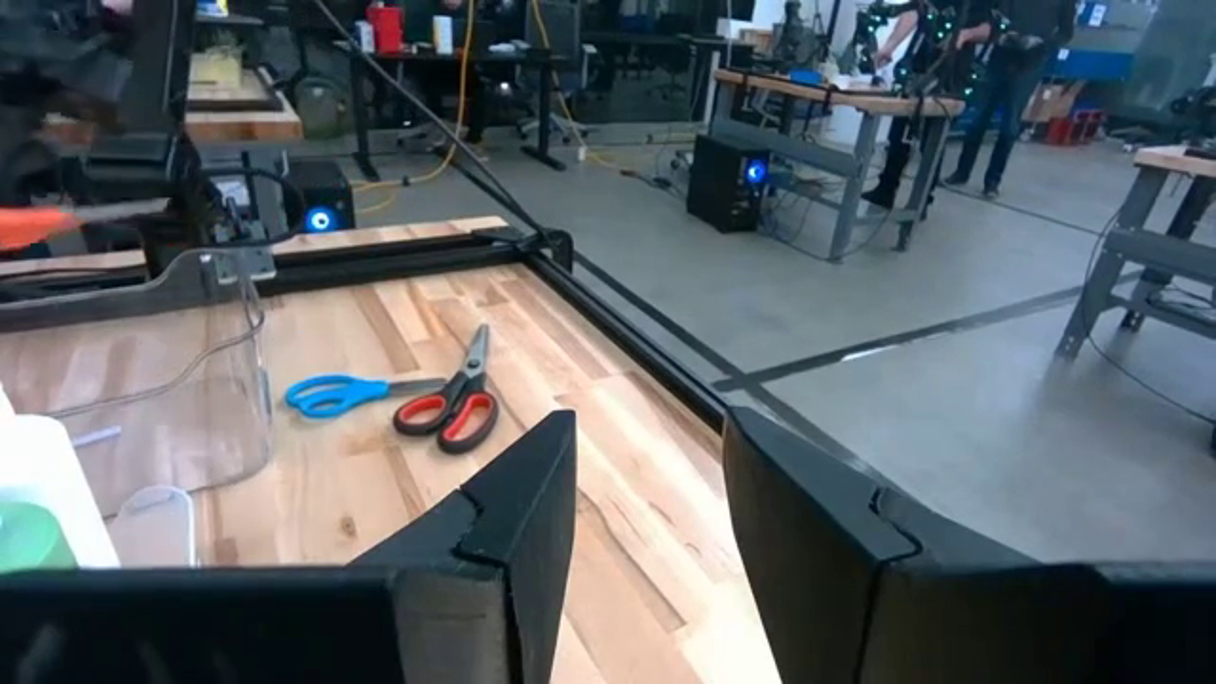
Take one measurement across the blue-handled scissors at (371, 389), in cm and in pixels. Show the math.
Actual span ≈ 12.3 cm
Endpoints: (286, 402), (444, 379)
Span in pixels = √((444 − 286)² + (402 − 379)²) = 160 px
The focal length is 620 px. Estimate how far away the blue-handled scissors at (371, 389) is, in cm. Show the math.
Depth = focal length × actual span ÷ span in pixels = 620 × 12.3 ÷ 160 = 47.7 cm
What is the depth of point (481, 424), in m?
0.470
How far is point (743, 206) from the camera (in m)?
3.545
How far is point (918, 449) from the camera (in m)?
1.954
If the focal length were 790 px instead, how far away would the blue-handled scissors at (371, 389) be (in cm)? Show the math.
Depth = focal length × actual span ÷ span in pixels = 790 × 12.3 ÷ 160 = 60.7 cm
